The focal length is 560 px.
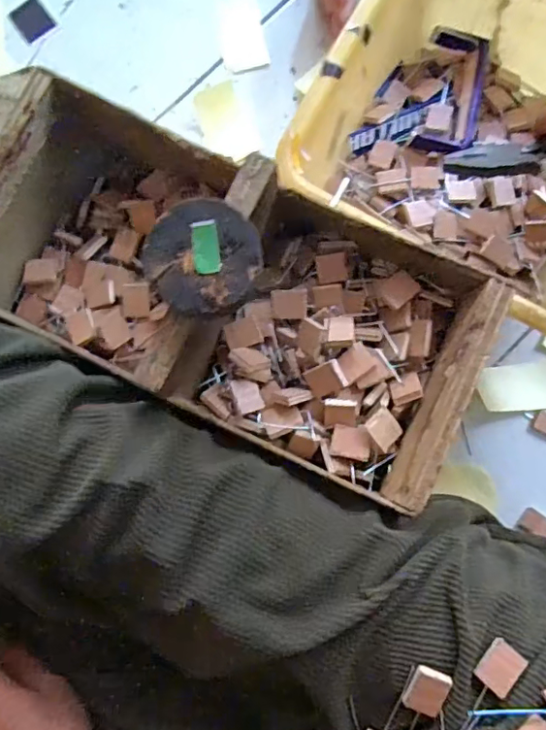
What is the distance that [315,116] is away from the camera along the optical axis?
41.9 centimetres

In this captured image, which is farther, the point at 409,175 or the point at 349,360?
the point at 409,175

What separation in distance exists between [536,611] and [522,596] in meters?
0.01

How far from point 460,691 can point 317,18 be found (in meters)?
0.59

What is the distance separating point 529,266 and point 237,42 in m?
0.35

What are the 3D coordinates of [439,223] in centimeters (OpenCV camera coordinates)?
(14.4, -12.2, 47.8)

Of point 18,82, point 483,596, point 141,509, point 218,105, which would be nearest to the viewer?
point 141,509

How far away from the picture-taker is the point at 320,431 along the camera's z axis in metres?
0.37

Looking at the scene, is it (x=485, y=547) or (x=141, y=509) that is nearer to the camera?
(x=141, y=509)

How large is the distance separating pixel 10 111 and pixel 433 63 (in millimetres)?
361

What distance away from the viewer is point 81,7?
557 millimetres

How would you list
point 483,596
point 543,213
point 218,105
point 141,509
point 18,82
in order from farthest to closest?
point 218,105, point 543,213, point 18,82, point 483,596, point 141,509

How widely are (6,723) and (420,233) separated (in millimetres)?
454

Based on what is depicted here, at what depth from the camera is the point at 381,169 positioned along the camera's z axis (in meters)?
0.49

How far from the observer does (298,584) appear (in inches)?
12.05

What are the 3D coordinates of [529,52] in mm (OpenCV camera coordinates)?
(224, -273, 483)

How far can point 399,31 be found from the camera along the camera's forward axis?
480 mm

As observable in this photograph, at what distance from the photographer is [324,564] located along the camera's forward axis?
30.9 cm

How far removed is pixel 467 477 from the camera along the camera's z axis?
498 mm

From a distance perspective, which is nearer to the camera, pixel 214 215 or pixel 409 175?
pixel 214 215

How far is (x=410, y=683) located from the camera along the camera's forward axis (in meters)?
0.31

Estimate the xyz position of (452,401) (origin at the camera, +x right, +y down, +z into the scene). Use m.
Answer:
(0.107, 0.022, 0.333)

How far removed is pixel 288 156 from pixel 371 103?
14.7 centimetres
